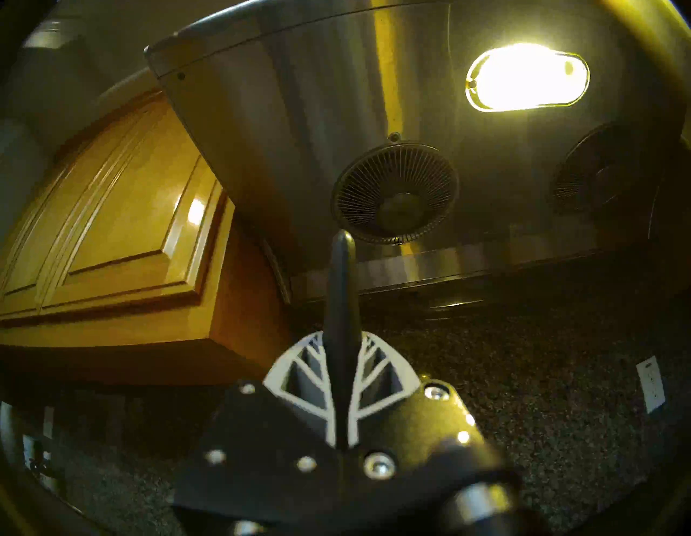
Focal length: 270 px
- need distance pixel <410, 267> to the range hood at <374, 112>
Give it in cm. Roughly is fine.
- Somewhere around 31cm.
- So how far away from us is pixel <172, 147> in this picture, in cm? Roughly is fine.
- Around 57cm.
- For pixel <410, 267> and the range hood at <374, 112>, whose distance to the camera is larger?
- Pixel <410, 267>, by depth.
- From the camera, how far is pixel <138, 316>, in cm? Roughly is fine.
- About 34cm.
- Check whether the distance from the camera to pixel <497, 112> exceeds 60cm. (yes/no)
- No.
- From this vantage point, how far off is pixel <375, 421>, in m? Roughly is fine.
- Depth: 0.07m.
